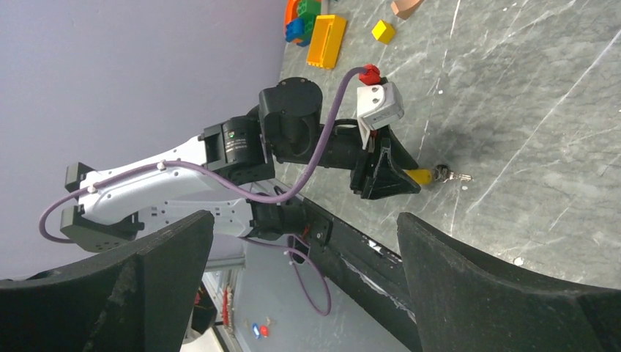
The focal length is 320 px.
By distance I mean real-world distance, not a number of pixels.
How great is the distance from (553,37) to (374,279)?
0.414m

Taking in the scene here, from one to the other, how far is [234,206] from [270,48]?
492 millimetres

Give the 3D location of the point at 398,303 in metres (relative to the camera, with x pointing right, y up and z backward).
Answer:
(0.128, -0.200, -0.492)

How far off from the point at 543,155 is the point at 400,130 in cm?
20.7

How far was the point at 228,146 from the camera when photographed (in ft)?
1.252

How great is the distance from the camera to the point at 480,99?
1.345ft

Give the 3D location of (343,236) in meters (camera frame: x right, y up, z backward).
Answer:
(0.052, -0.119, -0.613)

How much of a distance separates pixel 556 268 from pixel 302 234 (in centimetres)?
46.6

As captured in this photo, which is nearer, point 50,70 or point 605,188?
point 605,188

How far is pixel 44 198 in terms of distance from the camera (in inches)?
27.36

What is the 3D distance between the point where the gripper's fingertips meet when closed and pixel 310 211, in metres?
0.548

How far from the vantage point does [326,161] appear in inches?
16.18

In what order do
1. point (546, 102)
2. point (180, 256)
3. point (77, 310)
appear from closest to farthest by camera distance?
point (77, 310), point (180, 256), point (546, 102)

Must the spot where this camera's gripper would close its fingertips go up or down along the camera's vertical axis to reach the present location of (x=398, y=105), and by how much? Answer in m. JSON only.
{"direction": "up", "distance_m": 0.092}

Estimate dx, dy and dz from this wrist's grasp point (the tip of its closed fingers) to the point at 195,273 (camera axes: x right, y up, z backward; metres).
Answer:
(-0.042, -0.020, 0.025)

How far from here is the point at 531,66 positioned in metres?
0.364

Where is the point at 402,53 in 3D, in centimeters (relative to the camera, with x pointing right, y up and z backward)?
(14.2, 20.0, -52.2)

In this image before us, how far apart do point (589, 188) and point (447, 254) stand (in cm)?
32.6

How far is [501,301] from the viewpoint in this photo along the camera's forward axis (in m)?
0.063

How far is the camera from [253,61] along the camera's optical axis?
0.857 metres

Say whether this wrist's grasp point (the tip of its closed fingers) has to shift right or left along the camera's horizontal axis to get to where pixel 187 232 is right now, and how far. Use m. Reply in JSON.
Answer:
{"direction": "left", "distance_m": 0.042}

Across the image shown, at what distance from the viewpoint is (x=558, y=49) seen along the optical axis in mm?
344

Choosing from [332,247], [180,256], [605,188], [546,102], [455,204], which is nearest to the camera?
[180,256]

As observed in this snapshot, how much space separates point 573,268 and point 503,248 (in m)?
0.069

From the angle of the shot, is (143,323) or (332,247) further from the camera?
(332,247)

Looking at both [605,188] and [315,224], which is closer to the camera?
[605,188]

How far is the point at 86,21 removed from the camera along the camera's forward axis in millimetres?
651
